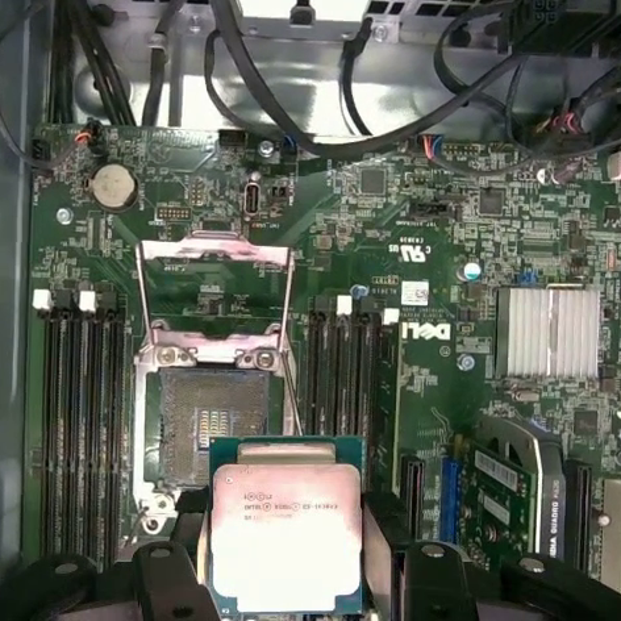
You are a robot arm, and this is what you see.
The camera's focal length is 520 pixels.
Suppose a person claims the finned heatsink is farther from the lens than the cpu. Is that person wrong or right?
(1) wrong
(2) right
2

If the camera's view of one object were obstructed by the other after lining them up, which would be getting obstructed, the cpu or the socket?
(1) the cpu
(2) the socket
2

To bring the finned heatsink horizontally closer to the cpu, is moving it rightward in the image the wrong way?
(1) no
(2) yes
2

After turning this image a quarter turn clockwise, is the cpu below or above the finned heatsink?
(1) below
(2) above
2

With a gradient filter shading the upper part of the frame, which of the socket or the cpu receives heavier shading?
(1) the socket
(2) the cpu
1

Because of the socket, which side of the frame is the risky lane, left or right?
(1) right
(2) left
2

